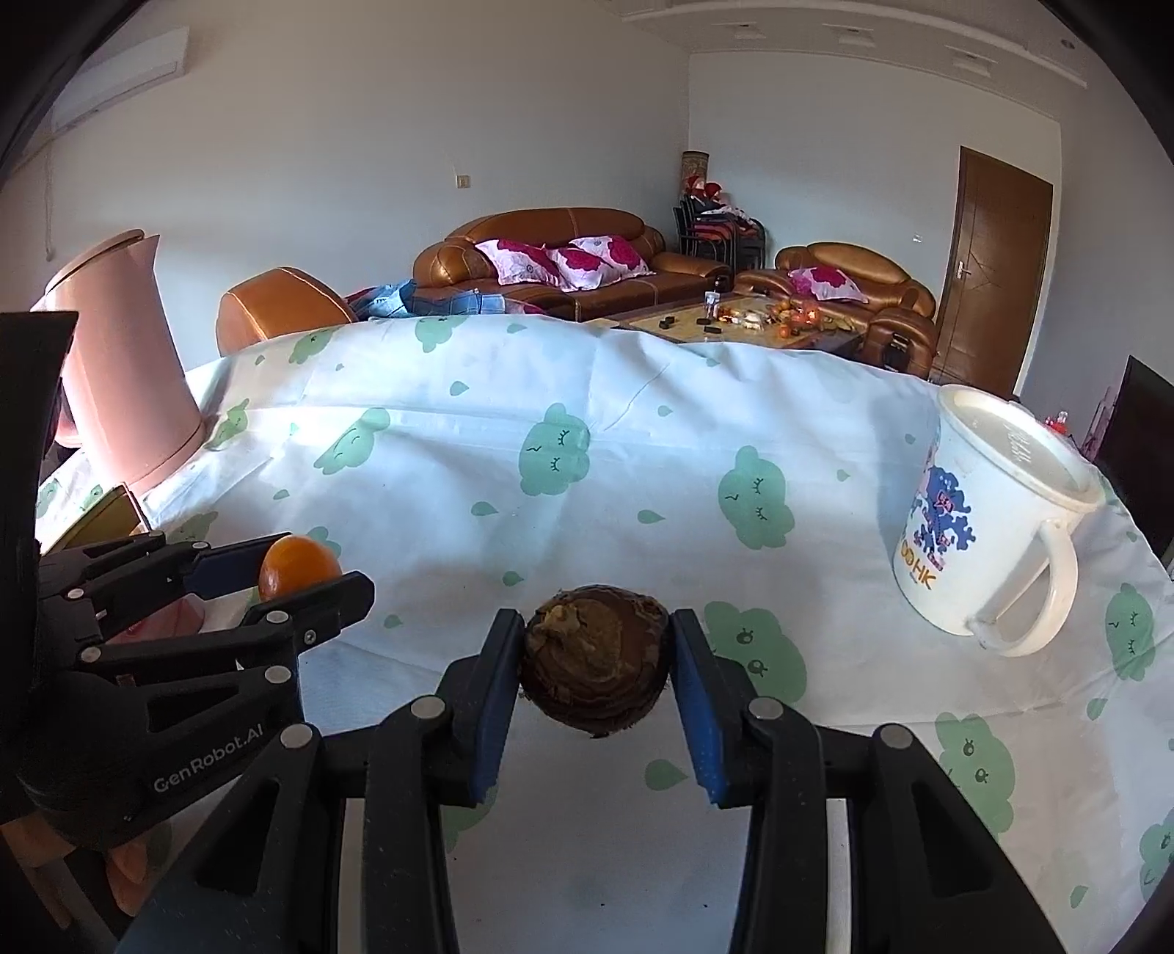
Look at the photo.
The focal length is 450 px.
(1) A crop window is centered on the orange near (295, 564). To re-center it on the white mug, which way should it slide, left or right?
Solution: right
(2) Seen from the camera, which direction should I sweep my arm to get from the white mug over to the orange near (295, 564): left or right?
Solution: left
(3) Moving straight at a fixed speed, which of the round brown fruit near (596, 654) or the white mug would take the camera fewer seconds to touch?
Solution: the round brown fruit
